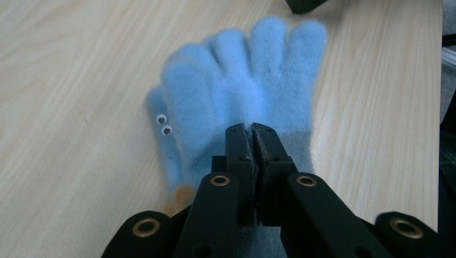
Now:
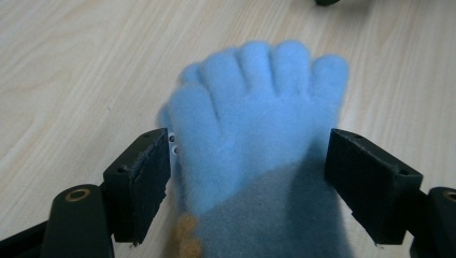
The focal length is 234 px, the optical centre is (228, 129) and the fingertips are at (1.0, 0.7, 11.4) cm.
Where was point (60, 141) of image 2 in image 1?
[34, 156]
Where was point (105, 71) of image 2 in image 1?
[81, 82]
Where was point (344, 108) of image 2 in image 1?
[321, 114]
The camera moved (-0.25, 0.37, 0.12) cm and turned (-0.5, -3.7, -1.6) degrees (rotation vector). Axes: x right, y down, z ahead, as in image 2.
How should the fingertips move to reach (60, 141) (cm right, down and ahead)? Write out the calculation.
In image 1: (34, 156)
Lens distortion: small
Without the rotation = (34, 156) rotated by (0.5, 3.7, 1.6) degrees = (58, 148)
Parallax in y = 148 - 141 = 7 px, too small to triangulate
Depth ~ 11.9 cm
Right of the camera = (x - centre x) * depth / focal length = (60 - 228) * 11.9 / 234 = -8.5 cm
Down from the camera = (y - centre y) * depth / focal length = (141 - 129) * 11.9 / 234 = 0.6 cm
From the fingertips = (right, down, depth) - fingertips = (-8.5, 0.6, 11.9) - (1.0, 0.7, 11.4) = (-9.5, -0.1, 0.5) cm
Would the fingertips close on that exact spot? no
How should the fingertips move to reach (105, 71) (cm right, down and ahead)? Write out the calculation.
In image 1: (81, 82)
Lens distortion: small
Without the rotation = (81, 82) rotated by (0.5, 3.7, 1.6) degrees = (102, 78)
Parallax in y = 78 - 71 = 7 px, too small to triangulate
Depth ~ 13.5 cm
Right of the camera = (x - centre x) * depth / focal length = (105 - 228) * 13.5 / 234 = -7.1 cm
Down from the camera = (y - centre y) * depth / focal length = (71 - 129) * 13.5 / 234 = -3.3 cm
From the fingertips = (right, down, depth) - fingertips = (-7.1, -3.3, 13.5) - (1.0, 0.7, 11.4) = (-8.1, -4.0, 2.1) cm
Would the fingertips close on that exact spot? no
